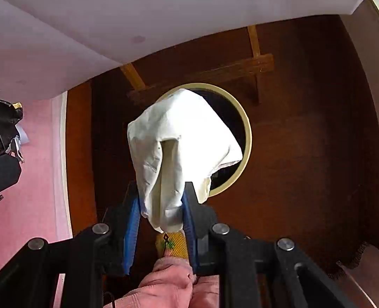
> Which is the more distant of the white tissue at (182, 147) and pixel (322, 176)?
Pixel (322, 176).
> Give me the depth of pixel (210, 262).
Approx. 69 mm.
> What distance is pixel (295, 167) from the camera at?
Approx. 627 mm.
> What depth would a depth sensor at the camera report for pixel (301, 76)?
Approx. 619 mm.
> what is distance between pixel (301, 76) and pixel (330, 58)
Approx. 146 mm.
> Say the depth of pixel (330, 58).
Approx. 582 mm.
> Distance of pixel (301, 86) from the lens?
Approx. 620 mm.
